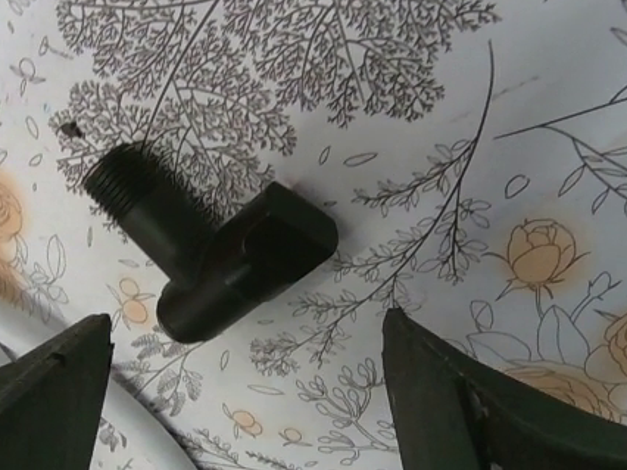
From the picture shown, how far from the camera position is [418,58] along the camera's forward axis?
0.455 ft

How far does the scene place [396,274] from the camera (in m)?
0.17

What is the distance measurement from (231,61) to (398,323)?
0.260ft

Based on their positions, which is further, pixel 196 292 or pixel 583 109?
pixel 196 292

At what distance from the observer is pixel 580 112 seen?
135 mm

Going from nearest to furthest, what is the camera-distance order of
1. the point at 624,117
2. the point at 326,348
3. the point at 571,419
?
the point at 571,419, the point at 624,117, the point at 326,348

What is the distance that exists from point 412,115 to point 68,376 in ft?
0.33

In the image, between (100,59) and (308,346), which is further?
(308,346)

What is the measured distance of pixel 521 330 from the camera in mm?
167

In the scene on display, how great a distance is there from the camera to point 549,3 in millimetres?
126

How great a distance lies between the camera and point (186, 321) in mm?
172

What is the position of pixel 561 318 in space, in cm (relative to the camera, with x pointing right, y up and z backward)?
(6.6, -2.3, -16.2)

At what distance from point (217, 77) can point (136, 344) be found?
11.6 centimetres

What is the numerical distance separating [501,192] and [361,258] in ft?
0.14

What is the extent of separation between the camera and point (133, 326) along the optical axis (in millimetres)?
216

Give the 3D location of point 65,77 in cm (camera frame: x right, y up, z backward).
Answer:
(-7.5, 4.8, -16.9)

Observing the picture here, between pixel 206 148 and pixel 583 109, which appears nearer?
pixel 583 109

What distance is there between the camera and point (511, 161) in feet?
0.47

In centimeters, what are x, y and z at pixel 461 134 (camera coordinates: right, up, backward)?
(3.5, 2.4, -14.5)

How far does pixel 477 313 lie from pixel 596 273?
32mm

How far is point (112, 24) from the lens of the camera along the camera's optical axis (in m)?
0.16

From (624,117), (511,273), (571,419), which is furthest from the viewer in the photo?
(511,273)

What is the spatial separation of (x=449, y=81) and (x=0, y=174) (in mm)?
155
